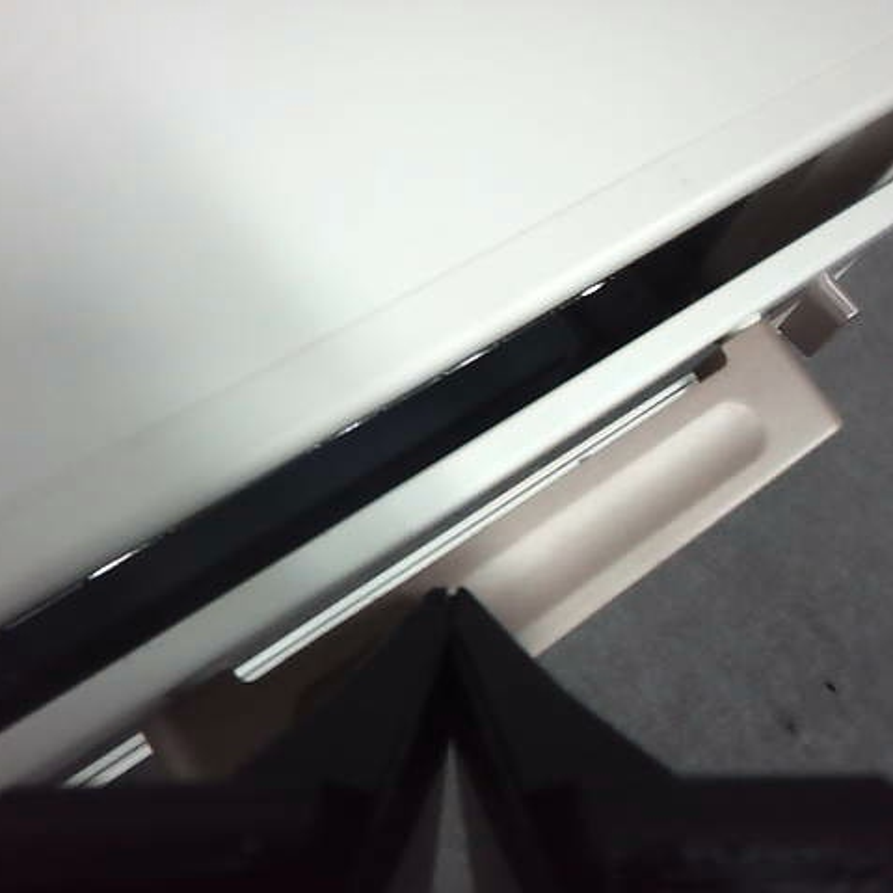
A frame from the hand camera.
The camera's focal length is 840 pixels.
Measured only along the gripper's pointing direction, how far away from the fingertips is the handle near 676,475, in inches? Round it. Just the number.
1
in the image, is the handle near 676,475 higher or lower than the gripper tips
higher
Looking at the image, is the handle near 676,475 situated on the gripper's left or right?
right
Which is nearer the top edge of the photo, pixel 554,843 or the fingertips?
the fingertips
